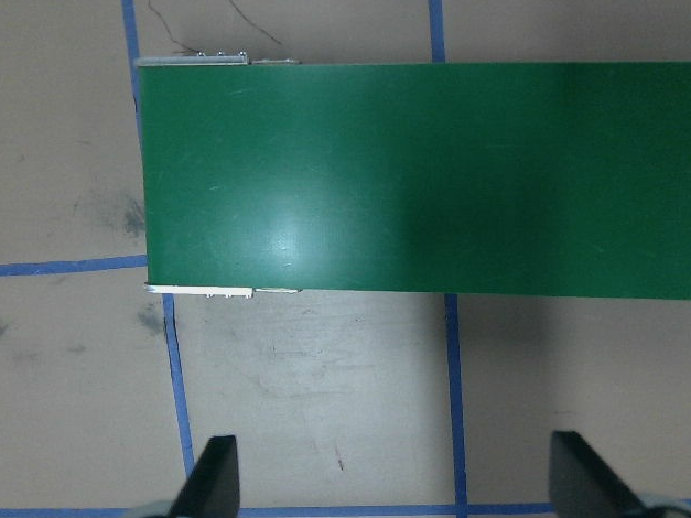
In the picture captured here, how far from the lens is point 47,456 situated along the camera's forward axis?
48.8 centimetres

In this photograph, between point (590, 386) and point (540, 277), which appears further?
point (590, 386)

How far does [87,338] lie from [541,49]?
0.457m

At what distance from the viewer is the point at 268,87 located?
34.9 cm

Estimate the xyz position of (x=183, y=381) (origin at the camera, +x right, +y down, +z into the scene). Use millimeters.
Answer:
(-146, 111, 461)

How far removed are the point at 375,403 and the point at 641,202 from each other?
0.261m

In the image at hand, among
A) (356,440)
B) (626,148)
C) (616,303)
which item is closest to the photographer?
(626,148)

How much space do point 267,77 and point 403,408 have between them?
0.952ft

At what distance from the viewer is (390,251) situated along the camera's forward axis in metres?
0.355

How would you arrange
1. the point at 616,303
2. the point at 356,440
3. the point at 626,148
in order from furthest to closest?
the point at 356,440 → the point at 616,303 → the point at 626,148

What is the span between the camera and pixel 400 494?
45.5cm

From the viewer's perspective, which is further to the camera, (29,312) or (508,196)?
(29,312)

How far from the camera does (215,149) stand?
1.179ft

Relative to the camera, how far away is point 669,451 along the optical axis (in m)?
0.420

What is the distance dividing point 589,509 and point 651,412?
361 millimetres

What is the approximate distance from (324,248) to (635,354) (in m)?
0.271

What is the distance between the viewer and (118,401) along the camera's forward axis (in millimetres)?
471

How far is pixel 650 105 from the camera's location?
33.0 cm

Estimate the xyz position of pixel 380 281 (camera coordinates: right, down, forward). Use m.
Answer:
(0.025, 0.016, 0.358)

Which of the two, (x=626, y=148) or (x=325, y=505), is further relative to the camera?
(x=325, y=505)

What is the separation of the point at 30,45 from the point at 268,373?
344mm

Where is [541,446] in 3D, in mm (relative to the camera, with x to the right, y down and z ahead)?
(168, 161, 435)

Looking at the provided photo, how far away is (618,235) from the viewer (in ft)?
1.120
